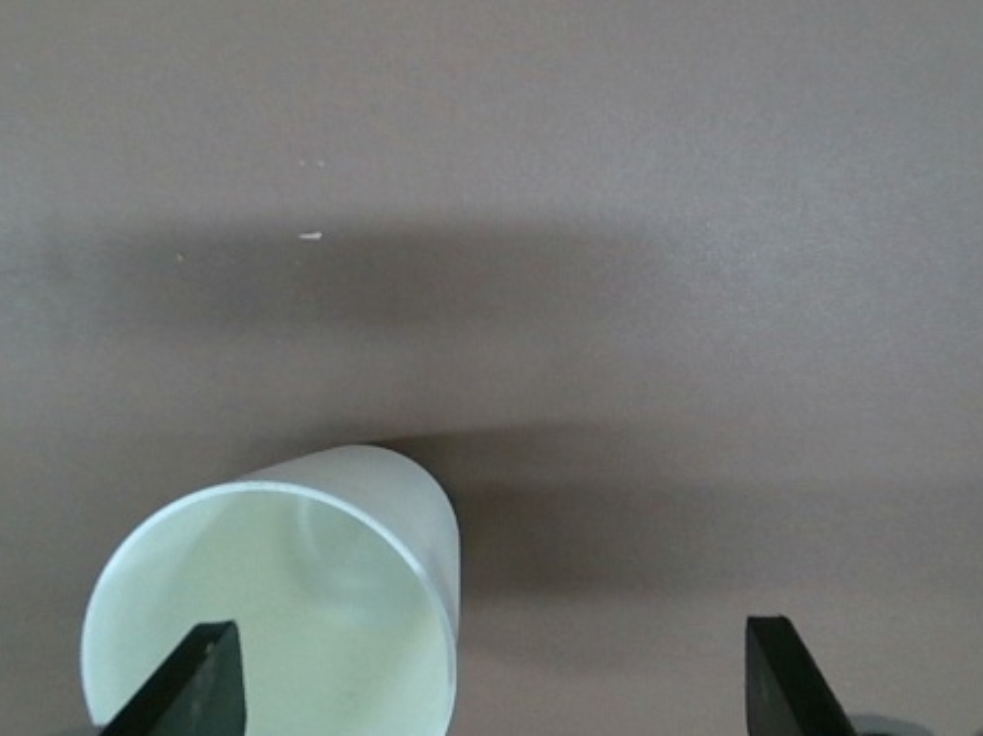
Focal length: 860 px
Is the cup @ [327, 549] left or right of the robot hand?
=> left
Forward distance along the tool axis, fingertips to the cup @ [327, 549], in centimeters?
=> Roughly 8.2 cm.
